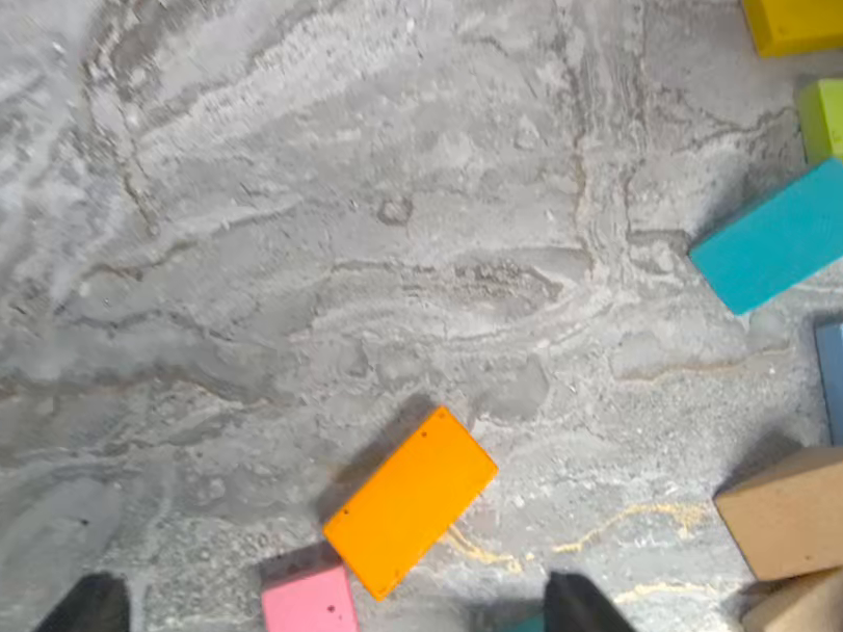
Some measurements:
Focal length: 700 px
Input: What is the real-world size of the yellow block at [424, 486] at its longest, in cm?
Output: 5.8 centimetres
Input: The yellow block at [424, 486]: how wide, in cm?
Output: 2.9 centimetres
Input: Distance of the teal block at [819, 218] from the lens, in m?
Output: 0.246 metres
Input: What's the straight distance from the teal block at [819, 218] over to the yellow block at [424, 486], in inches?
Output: 6.5 inches
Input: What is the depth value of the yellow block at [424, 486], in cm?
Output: 23.7 centimetres
